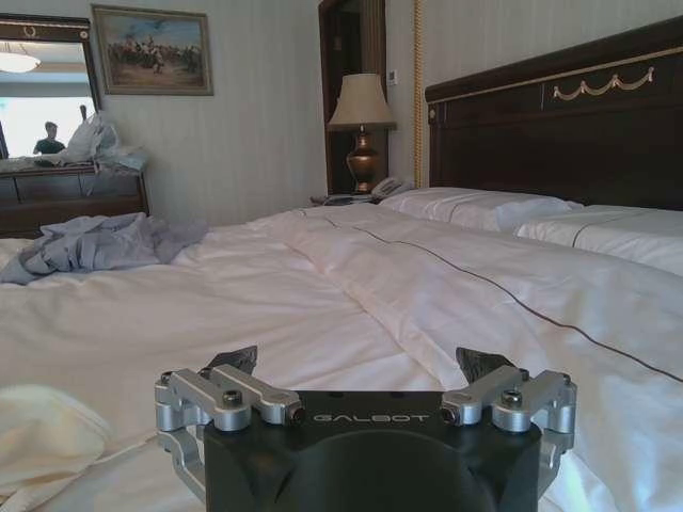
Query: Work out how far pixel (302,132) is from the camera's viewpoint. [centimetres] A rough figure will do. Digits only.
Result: 376
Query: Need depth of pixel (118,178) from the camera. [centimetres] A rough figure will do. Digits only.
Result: 286
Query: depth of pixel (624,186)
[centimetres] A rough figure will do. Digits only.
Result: 134
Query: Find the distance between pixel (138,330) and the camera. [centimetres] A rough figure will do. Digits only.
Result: 71
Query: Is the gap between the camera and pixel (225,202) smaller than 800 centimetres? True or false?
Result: True
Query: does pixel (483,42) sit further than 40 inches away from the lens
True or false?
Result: True
